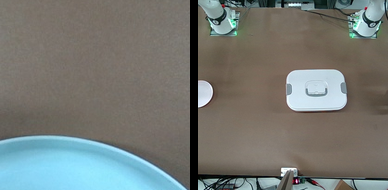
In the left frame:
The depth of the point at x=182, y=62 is 17.8 centimetres.
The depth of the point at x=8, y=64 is 18.0 centimetres.
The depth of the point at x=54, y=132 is 17.9 centimetres.
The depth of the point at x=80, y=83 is 17.9 centimetres.
